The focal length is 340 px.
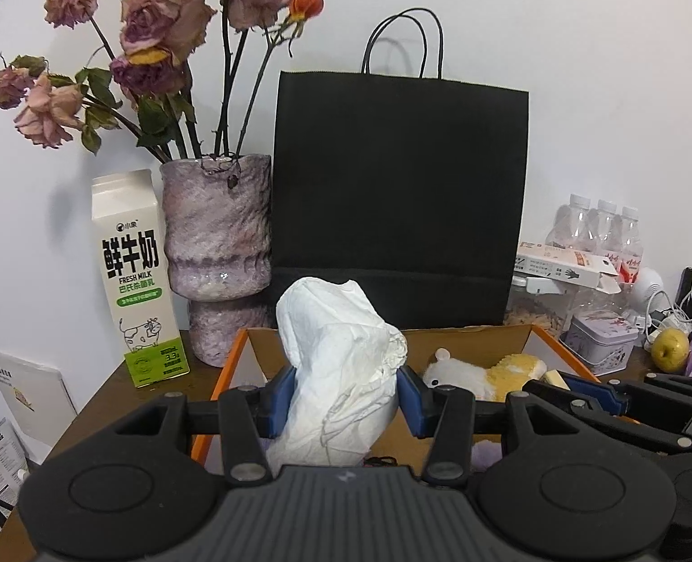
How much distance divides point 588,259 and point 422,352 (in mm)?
236

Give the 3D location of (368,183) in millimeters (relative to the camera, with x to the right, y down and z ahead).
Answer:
(21, -92, 309)

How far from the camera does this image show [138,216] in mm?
279

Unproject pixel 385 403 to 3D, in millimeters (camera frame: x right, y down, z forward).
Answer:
(16, 50, 130)

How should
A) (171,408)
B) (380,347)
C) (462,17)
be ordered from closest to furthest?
(171,408), (380,347), (462,17)

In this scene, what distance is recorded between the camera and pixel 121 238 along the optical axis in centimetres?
27.4

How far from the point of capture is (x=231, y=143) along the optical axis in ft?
1.28

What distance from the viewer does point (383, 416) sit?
5.03 inches

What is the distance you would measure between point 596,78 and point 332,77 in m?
0.42

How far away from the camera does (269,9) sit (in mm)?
196

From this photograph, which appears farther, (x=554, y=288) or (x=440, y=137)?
(x=554, y=288)

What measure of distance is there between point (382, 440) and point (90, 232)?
1.730ft

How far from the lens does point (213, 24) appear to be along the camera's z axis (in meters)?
0.33

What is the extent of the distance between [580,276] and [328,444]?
33.9cm

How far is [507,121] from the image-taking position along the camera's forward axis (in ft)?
0.89

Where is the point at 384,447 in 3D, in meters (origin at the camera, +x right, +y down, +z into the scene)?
(0.034, 0.149, 0.274)

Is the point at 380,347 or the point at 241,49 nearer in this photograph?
the point at 380,347

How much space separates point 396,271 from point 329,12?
34.6cm

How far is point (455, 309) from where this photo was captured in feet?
1.13

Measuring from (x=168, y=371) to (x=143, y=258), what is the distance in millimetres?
135

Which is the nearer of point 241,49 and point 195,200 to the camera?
point 241,49

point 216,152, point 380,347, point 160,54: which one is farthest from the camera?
point 216,152

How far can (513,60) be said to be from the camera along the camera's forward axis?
1.134 feet
